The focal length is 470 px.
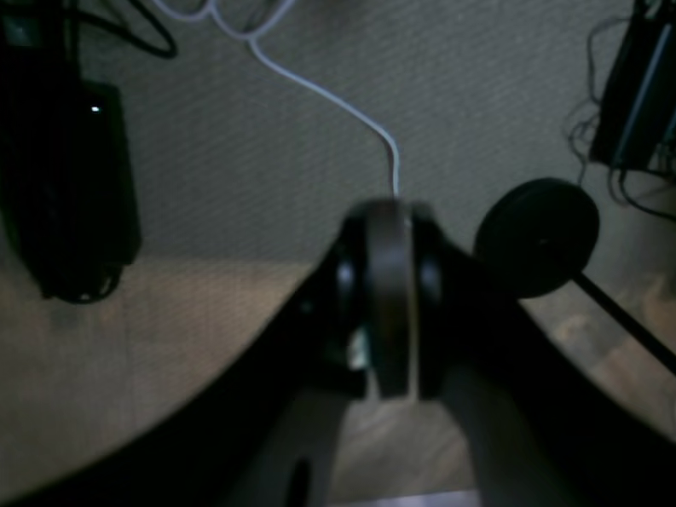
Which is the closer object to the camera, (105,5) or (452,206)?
(105,5)

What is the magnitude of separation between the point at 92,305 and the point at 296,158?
34.2 cm

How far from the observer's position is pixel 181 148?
0.581m

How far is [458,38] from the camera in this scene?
56.0 cm

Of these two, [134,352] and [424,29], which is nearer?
[424,29]

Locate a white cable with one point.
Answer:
[319,91]

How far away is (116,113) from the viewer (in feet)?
1.788

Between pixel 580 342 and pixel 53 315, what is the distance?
84.4cm

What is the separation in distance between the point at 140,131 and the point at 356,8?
0.279 metres

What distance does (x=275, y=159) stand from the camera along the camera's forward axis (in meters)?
0.602

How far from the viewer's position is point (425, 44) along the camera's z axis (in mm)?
559

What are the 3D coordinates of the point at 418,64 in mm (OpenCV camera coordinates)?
(100, -230, 569)

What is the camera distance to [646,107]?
609 mm

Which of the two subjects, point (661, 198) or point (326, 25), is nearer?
point (326, 25)

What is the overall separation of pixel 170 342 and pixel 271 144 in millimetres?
334

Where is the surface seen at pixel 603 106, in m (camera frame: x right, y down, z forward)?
(0.381, -0.212, 0.629)

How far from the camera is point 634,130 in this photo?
624mm

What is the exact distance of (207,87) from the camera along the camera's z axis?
0.551m
